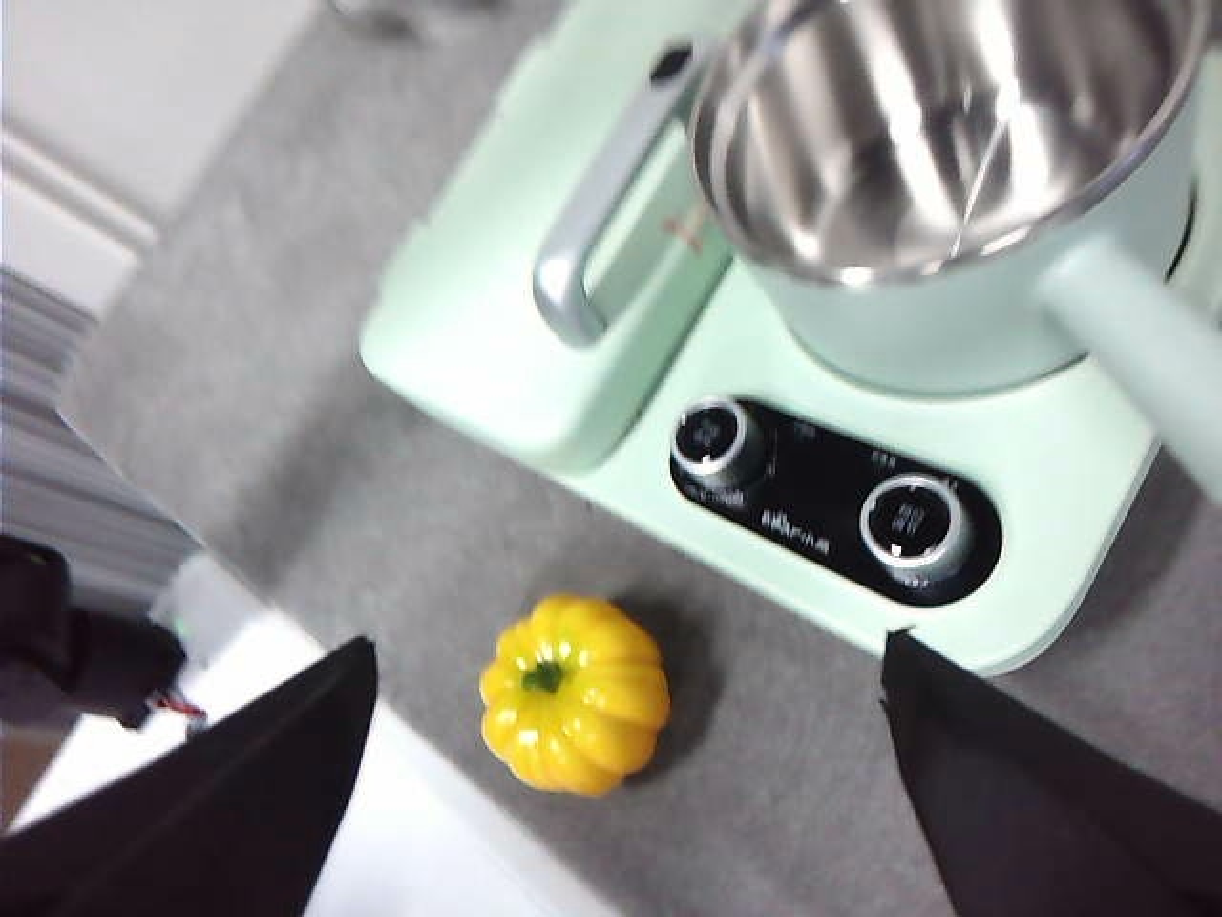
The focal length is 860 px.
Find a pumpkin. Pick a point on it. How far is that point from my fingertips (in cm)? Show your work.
Where the fingertips would meet: pixel (633, 662), depth ~ 12.3 cm
Pumpkin: pixel (575, 694), depth ~ 35.0 cm
Ahead = object depth - fingertip depth = 35.0 - 12.3 = 22.7 cm
Right of the fingertips ~ -2.1 cm
Down from the fingertips ~ 6.7 cm
Distance = sqrt(ahead**2 + right**2 + down**2) = sqrt(22.7**2 + (-2.1)**2 + 6.7**2) = 23.8 cm
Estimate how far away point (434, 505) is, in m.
0.501
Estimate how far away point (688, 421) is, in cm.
34.4
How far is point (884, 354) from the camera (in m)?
0.298
